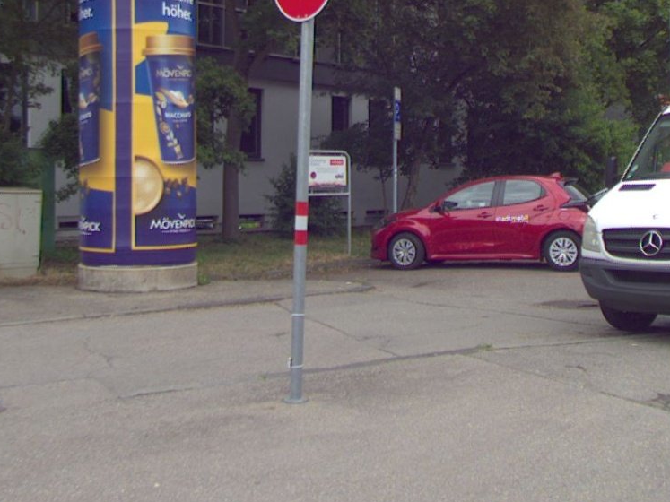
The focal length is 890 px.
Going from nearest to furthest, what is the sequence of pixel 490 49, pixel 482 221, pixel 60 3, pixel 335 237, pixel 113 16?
pixel 113 16, pixel 60 3, pixel 482 221, pixel 490 49, pixel 335 237

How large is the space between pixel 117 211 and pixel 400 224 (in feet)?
18.5

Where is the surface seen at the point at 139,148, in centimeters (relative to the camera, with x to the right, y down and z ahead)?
(-227, -115, 1031)

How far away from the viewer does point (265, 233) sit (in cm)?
1924

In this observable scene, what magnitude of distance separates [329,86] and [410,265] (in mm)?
10252

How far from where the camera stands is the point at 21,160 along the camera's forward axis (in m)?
14.3

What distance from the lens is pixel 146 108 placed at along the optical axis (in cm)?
1029

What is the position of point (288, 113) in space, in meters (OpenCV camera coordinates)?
(-1.20, -3.41, 22.75)

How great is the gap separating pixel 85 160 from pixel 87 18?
1.61 metres

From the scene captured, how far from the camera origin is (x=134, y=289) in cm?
1036

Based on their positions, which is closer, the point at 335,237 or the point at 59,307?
the point at 59,307

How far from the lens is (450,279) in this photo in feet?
40.9

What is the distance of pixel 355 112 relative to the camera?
80.7 ft

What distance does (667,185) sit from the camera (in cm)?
807

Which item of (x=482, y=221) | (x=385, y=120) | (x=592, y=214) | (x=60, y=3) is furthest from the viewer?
(x=385, y=120)

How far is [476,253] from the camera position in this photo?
560 inches

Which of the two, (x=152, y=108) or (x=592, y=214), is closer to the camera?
(x=592, y=214)

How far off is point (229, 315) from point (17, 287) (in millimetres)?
3097

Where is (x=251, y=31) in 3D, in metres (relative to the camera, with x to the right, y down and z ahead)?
(-1.62, -4.07, 16.89)

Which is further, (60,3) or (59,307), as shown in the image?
(60,3)

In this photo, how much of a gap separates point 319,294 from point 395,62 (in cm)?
1310

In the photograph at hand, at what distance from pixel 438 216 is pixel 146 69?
19.4ft

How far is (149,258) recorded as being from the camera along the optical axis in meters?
10.5
